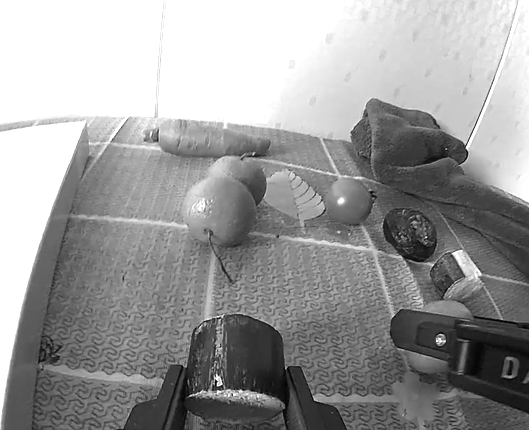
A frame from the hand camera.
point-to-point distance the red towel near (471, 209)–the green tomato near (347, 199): 14.4 cm
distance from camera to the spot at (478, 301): 20.8 cm
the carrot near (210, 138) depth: 26.8 cm
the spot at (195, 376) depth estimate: 9.4 cm
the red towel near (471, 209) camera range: 27.4 cm
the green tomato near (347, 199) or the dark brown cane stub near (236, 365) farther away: the green tomato
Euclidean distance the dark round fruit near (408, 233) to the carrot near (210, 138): 16.6 cm
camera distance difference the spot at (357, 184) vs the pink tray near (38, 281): 11.0 cm
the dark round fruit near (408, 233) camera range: 21.8 cm
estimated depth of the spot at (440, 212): 29.9 cm
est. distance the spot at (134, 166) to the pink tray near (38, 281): 14.6 cm
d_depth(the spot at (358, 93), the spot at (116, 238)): 17.6 cm
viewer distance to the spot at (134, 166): 25.2 cm
